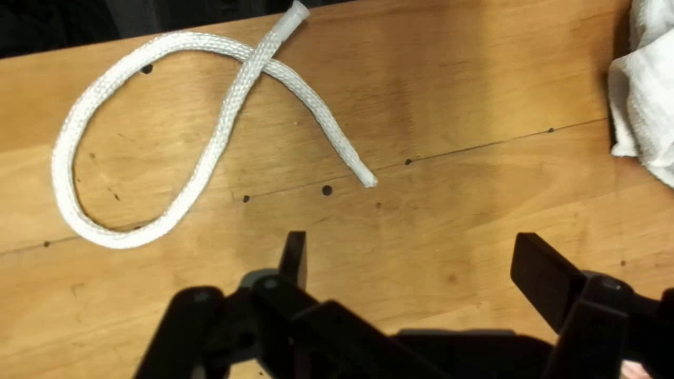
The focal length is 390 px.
Question: Give the depth of point (267, 148) relative to the camera. [cm] Digits only.
Answer: 32.6

Question: By how much does the camera's distance to point (40, 73) exceed its distance to point (581, 335) in cm? Digits only.
Answer: 20.5

Question: Depth of point (446, 71) from the viewer in cm? Digits only.
Answer: 34.2

Question: Can you measure point (446, 71) to point (581, 335) in cm? Digits only.
Answer: 29.4

